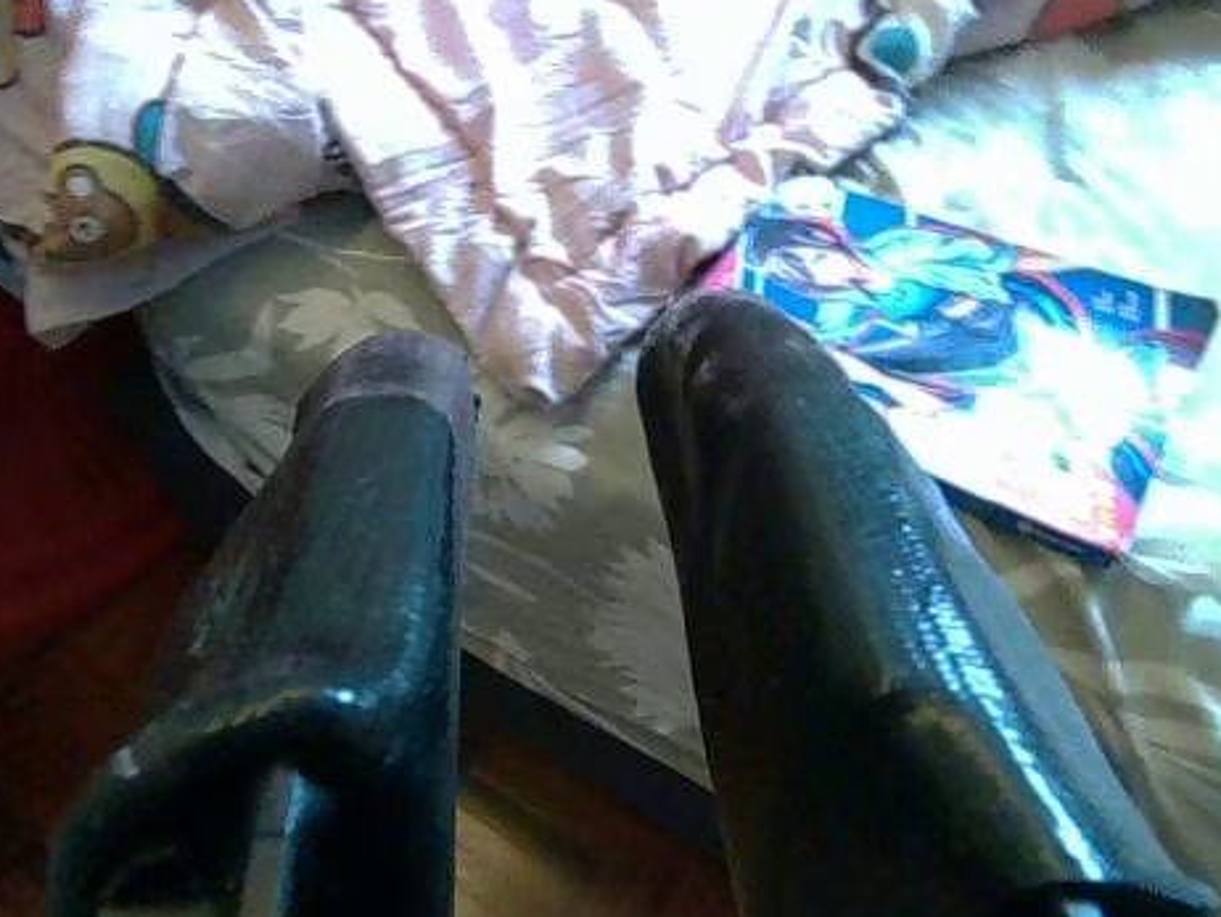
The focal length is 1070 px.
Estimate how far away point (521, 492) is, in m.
0.493
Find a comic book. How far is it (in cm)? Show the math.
Location: (1032, 373)
Opposite edges: (717, 263), (1164, 434)
Size in pixels = √((1164 − 717)² + (434 − 263)²) = 479 px
True size ≈ 19.5 cm
Depth = focal length × true size ÷ size in pixels = 1070 × 19.5 ÷ 479 = 43.6 cm
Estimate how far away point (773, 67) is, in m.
0.535
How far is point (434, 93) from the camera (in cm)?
51.8
